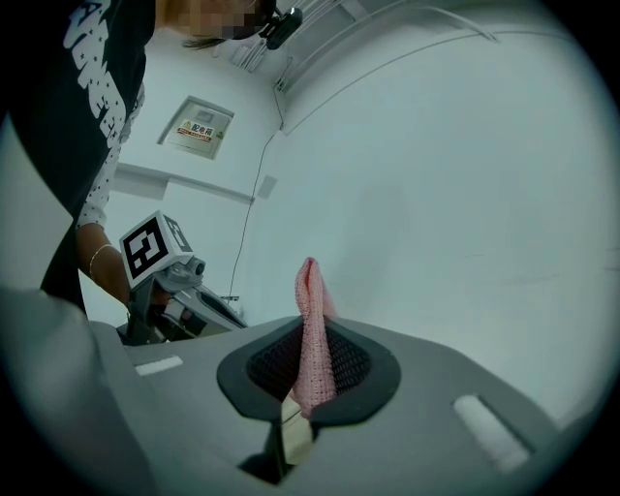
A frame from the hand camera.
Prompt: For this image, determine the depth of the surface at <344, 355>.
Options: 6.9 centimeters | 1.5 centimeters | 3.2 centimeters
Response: 6.9 centimeters

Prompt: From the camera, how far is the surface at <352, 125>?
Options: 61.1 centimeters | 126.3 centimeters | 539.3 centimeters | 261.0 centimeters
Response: 61.1 centimeters

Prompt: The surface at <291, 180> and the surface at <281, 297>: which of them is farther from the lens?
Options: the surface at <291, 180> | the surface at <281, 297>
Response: the surface at <291, 180>

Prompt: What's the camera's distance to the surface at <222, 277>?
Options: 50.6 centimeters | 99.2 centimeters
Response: 99.2 centimeters

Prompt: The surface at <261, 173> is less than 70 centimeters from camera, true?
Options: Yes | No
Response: No

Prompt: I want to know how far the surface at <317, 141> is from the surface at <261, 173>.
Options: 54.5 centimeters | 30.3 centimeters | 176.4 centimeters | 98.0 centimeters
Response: 54.5 centimeters

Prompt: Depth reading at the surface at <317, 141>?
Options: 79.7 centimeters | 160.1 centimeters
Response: 79.7 centimeters

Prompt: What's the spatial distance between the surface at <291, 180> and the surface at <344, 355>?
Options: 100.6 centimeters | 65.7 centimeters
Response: 100.6 centimeters

